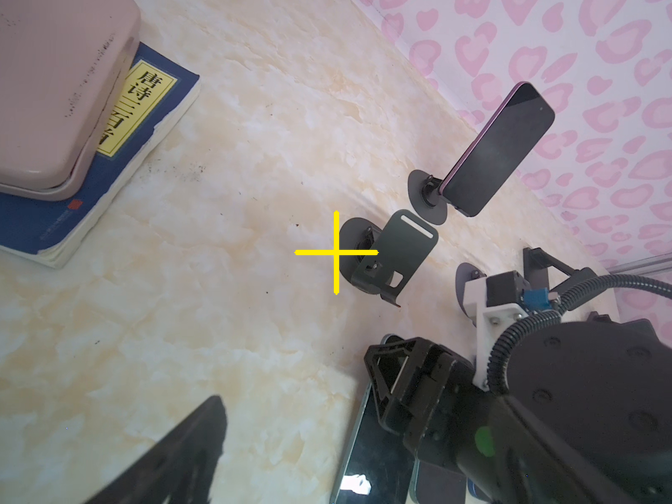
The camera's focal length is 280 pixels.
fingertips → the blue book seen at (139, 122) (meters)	0.257
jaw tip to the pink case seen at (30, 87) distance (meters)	0.252
